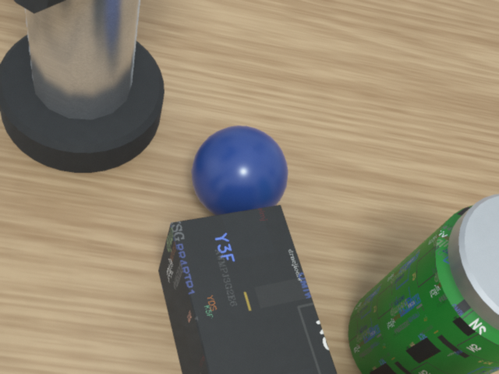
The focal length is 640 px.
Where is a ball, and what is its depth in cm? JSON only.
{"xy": [239, 171], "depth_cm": 41.2}
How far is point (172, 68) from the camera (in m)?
0.519
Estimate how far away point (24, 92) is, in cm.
43.7
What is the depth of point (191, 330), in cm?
35.8
